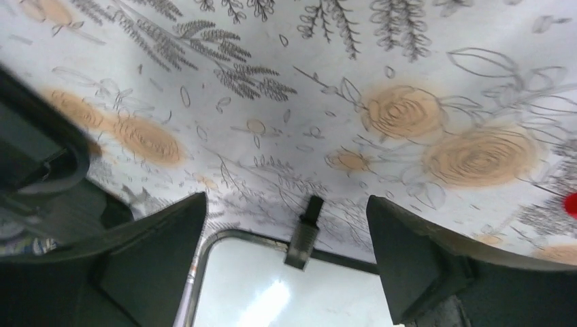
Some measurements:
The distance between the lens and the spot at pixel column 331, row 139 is 134 millimetres.
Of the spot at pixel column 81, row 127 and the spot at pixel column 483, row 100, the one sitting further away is the spot at pixel column 81, row 127.
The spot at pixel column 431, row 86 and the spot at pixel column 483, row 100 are 19 millimetres apart.
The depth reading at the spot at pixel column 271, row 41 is 100 millimetres.
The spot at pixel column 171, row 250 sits 109 millimetres from the camera.
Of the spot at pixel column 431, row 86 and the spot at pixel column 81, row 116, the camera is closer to the spot at pixel column 431, row 86.
